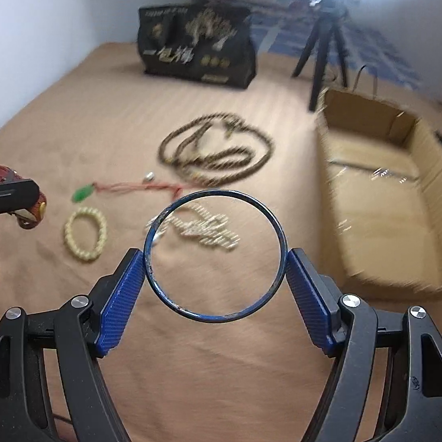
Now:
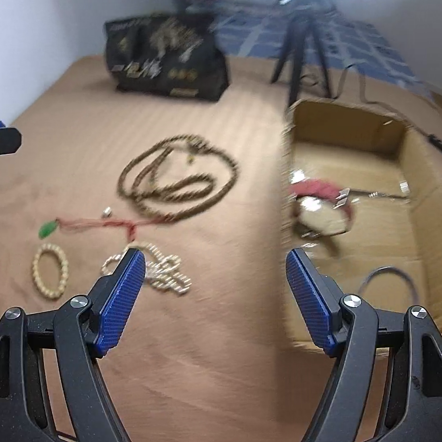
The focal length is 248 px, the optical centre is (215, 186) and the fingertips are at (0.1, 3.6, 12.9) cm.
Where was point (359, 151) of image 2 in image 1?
[376, 138]
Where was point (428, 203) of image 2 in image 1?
[436, 182]
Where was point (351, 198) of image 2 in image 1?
[371, 176]
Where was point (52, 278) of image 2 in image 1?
[89, 240]
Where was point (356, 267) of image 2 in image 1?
[378, 230]
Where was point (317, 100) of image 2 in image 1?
[342, 91]
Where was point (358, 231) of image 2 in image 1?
[378, 202]
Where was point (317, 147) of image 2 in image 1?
[341, 131]
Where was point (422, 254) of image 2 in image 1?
[433, 225]
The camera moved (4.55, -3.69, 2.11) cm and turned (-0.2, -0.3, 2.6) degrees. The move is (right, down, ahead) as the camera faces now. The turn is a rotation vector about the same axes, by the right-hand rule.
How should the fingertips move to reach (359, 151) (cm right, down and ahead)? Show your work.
Same point in image 1: (376, 138)
Lens distortion: too large to triangulate
Depth by eye: about 28.6 cm
Right of the camera: about 19.0 cm
Down from the camera: about -4.7 cm
Offset = (right, down, depth) - fingertips = (19.0, -4.7, 28.6) - (0.1, 3.6, 12.9) = (18.9, -8.3, 15.7) cm
Between the fingers? no
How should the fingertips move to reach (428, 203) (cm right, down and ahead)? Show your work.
Same point in image 1: (436, 182)
Lens distortion: too large to triangulate
Depth by eye: about 19.2 cm
Right of the camera: about 22.8 cm
Down from the camera: about 1.8 cm
Offset = (right, down, depth) - fingertips = (22.8, 1.8, 19.2) - (0.1, 3.6, 12.9) = (22.7, -1.8, 6.3) cm
Between the fingers? no
